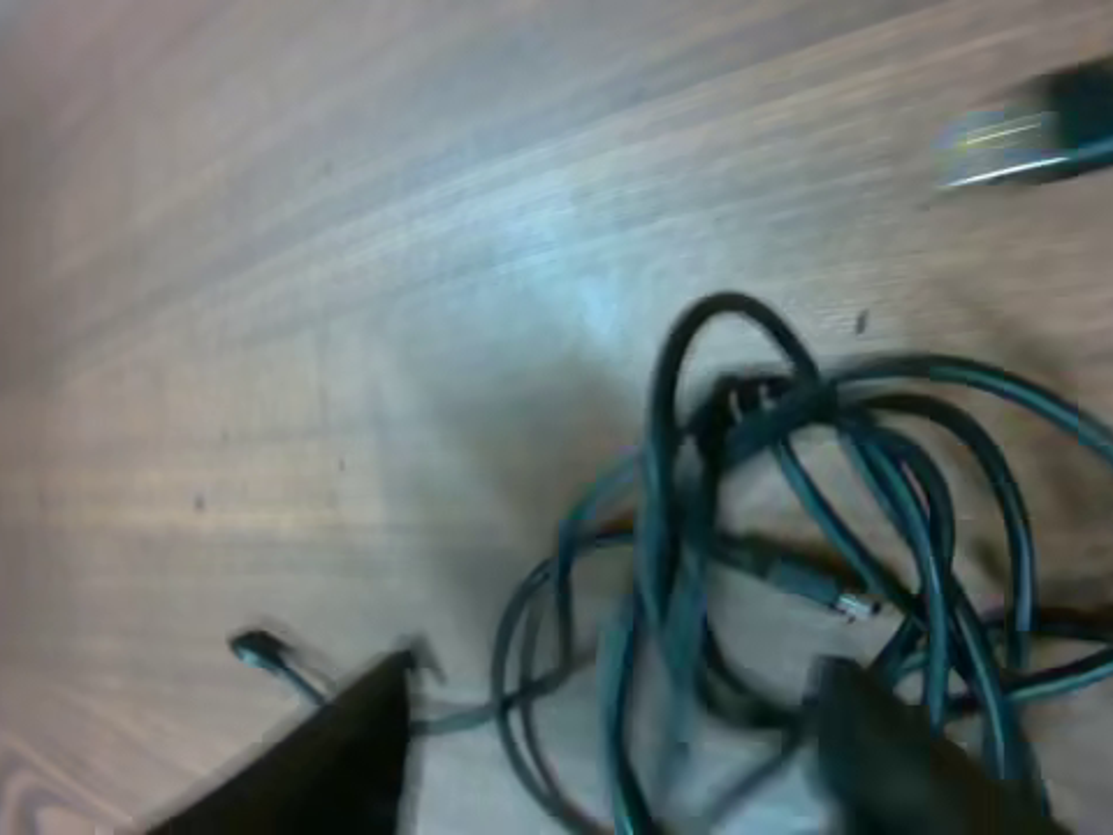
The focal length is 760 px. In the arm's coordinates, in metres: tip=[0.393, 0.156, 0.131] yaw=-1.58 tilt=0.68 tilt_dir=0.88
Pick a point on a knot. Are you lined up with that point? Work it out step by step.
Knot: pixel (821, 511)
Spot straight below the gripper: (891, 531)
Gap right in the image ≈ -0.019 m
Gap up in the image ≈ 0.005 m
Image right, in the arm's axes = (cos(yaw), sin(yaw)) = (cos(-1.58), sin(-1.58)) = (-0.009, -1.000)
Image up, in the arm's axes = (-sin(yaw), cos(yaw)) = (1.000, -0.009)
Move = gap right × image right + gap up × image up = -0.019 × (-0.009, -1.000) + 0.005 × (1.000, -0.009) = (0.005, 0.019) m
New position = tip + move = (0.393, 0.156) + (0.005, 0.019) = (0.398, 0.175) m
Distance to move = √(0.005² + 0.019²) = 0.01965 m
Lined up (within 0.02 m)? 0.01965 < 0.02, so yes
